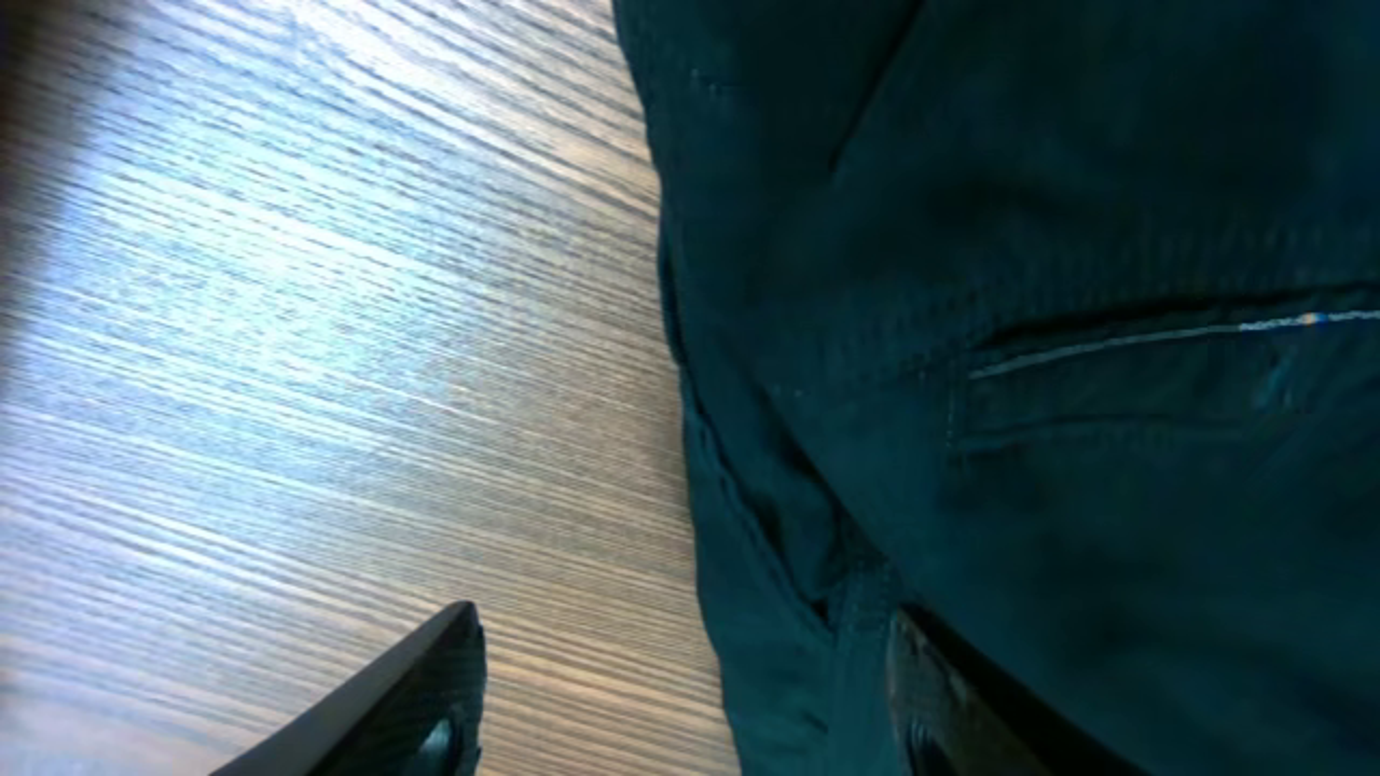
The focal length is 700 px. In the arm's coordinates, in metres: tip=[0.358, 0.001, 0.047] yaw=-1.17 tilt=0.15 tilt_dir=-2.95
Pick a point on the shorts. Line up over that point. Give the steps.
Shorts: pixel (1036, 324)
Spot straight below the gripper: (697, 404)
Error right in the image ≈ 0.061 m
Error up in the image ≈ 0.021 m
Image right, in the arm's axes = (cos(yaw), sin(yaw)) = (cos(-1.17), sin(-1.17)) = (0.390, -0.921)
Image up, in the arm's axes = (-sin(yaw), cos(yaw)) = (0.921, 0.390)
Move = error right × image right + error up × image up = 0.061 × (0.390, -0.921) + 0.021 × (0.921, 0.390) = (0.043, -0.048) m
Goal = tip + move = (0.358, 0.001) + (0.043, -0.048) = (0.401, -0.047) m
Distance to move = √(0.043² + (-0.048)²) = 0.064 m
Lined up before moving (within 0.02 m)? 0.064 ≥ 0.02, so no
